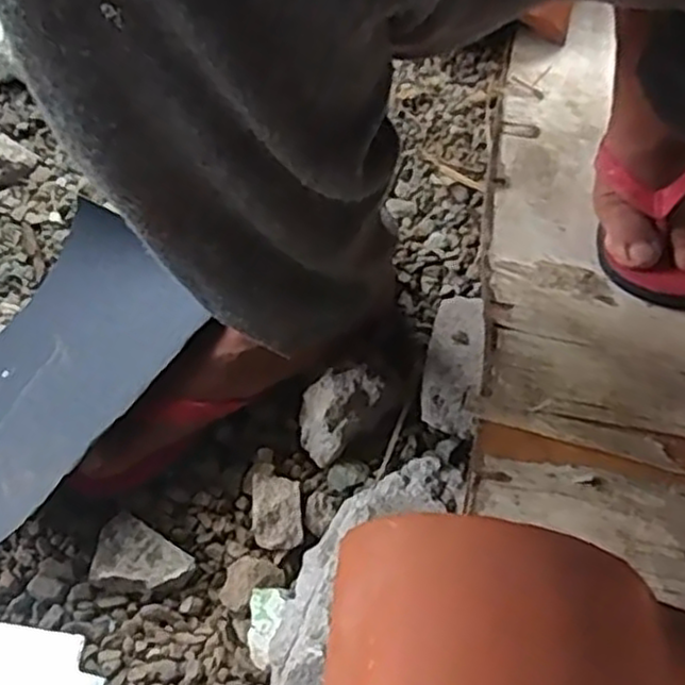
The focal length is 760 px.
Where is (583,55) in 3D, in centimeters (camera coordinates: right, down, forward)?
(20.6, -25.5, 74.3)

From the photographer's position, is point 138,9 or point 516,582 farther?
point 516,582

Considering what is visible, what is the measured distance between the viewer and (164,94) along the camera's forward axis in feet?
0.81

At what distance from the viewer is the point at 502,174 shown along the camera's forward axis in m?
0.65

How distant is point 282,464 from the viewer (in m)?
0.51

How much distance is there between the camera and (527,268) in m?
0.57

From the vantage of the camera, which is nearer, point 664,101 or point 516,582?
point 516,582

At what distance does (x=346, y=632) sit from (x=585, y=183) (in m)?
0.45

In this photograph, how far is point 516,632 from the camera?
287mm

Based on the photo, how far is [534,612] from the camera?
29.3 centimetres

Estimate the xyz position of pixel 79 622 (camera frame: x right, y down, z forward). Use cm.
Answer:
(-16.1, 17.1, 43.4)

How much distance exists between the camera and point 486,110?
0.71 m

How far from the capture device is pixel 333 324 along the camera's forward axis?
0.47 m

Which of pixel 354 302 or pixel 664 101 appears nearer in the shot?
pixel 354 302

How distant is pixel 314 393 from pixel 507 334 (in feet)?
0.41

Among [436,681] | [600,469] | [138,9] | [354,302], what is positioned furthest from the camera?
[354,302]

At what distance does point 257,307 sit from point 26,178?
0.37m

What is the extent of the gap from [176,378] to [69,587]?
0.481 feet

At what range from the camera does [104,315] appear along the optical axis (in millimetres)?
493

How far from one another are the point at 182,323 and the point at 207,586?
16.7cm

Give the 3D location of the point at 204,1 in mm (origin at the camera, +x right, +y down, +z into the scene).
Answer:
(-38, -91, 206)

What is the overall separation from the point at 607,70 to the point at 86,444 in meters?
0.56

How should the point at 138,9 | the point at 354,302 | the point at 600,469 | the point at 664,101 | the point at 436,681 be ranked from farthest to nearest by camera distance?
the point at 664,101 > the point at 354,302 > the point at 600,469 > the point at 436,681 > the point at 138,9
